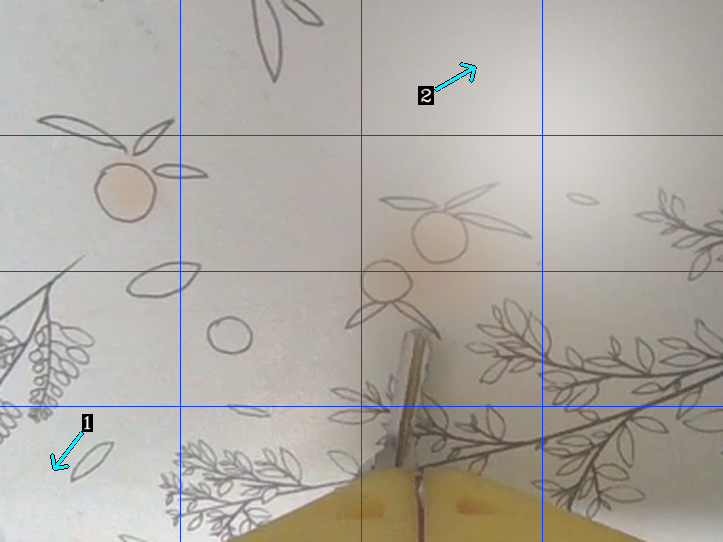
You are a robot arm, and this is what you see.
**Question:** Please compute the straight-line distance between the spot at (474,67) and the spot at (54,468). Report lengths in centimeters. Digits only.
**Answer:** 8.7

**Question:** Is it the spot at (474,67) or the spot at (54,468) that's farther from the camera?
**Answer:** spot at (54,468)

